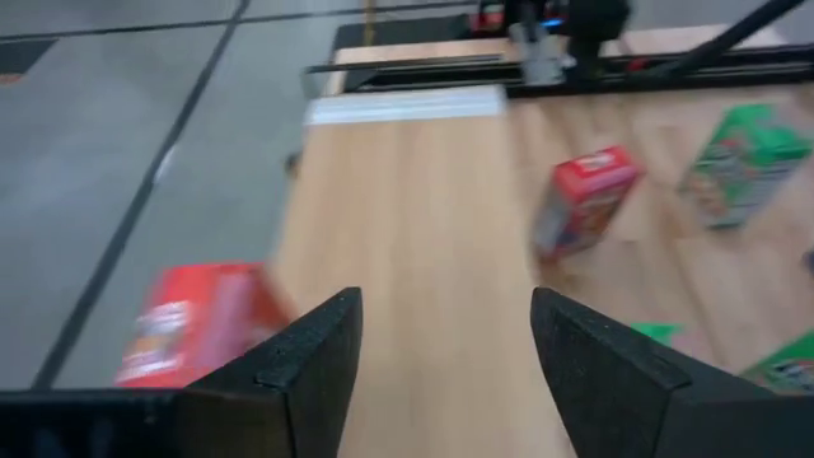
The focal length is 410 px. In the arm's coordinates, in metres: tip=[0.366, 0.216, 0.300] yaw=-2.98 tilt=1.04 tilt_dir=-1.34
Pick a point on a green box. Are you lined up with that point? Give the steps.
Green box: at (753, 154)
Spot straight below the gripper: (464, 444)
Offset right in the picture ≈ 0.303 m
Offset up in the picture ≈ 0.260 m
Picture right, in the arm's axes = (cos(yaw), sin(yaw)) = (cos(-2.98), sin(-2.98)) = (-0.987, -0.161)
Picture up, in the arm's axes = (-sin(yaw), cos(yaw)) = (0.161, -0.987)
Move = offset right × picture right + offset up × picture up = 0.303 × (-0.987, -0.161) + 0.260 × (0.161, -0.987) = (-0.257, -0.305) m
Goal = tip + move = (0.366, 0.216) + (-0.257, -0.305) = (0.109, -0.089) m
Length of the move = √((-0.257)² + (-0.305)²) = 0.399 m
Lined up (within 0.02 m)? 0.399 ≥ 0.02, so no
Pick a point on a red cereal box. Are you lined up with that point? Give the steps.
Red cereal box: at (594, 178)
Spot straight below the gripper: (464, 444)
Offset right in the picture ≈ 0.134 m
Offset up in the picture ≈ 0.218 m
Picture right, in the arm's axes = (cos(yaw), sin(yaw)) = (cos(-2.98), sin(-2.98)) = (-0.987, -0.161)
Picture up, in the arm's axes = (-sin(yaw), cos(yaw)) = (0.161, -0.987)
Move = offset right × picture right + offset up × picture up = 0.134 × (-0.987, -0.161) + 0.218 × (0.161, -0.987) = (-0.097, -0.237) m
Goal = tip + move = (0.366, 0.216) + (-0.097, -0.237) = (0.269, -0.021) m
Length of the move = √((-0.097)² + (-0.237)²) = 0.256 m
Lined up (within 0.02 m)? 0.256 ≥ 0.02, so no
